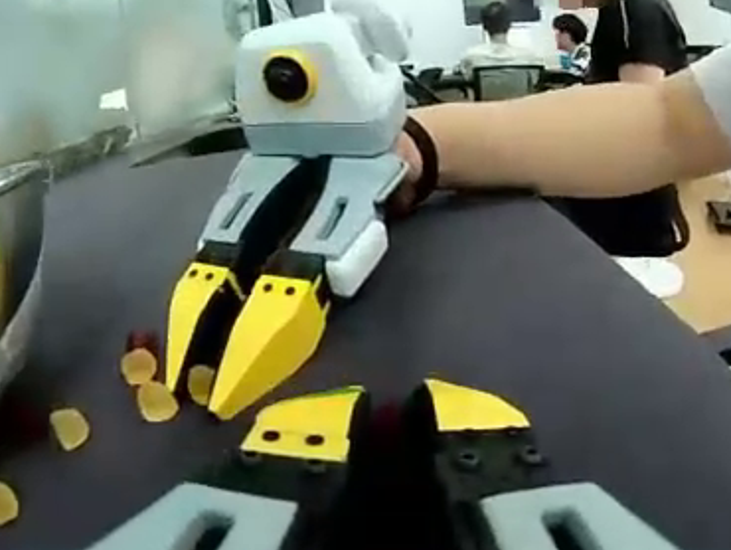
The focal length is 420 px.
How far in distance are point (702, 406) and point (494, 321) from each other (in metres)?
0.10

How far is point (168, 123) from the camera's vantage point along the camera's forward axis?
3.878ft

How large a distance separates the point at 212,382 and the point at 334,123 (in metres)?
0.13

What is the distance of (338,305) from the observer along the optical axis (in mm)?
198

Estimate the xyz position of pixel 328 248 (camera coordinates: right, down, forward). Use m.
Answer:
(-0.015, -0.011, 0.167)

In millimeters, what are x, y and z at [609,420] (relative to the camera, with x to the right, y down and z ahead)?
(78, 50, 114)

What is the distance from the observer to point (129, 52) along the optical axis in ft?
2.94

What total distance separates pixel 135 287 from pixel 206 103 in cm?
147.2

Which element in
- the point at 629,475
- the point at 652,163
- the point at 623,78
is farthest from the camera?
the point at 623,78

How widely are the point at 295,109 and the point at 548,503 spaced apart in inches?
7.28

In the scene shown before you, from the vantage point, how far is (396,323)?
18.2 centimetres

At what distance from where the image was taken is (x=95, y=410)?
14.2 centimetres

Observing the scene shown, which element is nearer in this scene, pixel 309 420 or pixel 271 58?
pixel 309 420

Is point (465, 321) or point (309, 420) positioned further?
point (465, 321)

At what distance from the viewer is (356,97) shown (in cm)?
17.5

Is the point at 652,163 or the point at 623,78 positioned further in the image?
the point at 623,78

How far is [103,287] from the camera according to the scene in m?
0.25

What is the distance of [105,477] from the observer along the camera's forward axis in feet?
0.36

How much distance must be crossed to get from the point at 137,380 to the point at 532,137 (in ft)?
0.94

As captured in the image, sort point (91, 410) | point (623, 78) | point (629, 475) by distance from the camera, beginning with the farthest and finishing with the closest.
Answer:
point (623, 78) → point (91, 410) → point (629, 475)

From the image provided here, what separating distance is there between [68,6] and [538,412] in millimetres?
1055

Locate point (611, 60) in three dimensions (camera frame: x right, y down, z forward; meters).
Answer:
(0.579, -0.484, 0.759)

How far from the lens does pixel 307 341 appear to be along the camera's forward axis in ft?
0.52
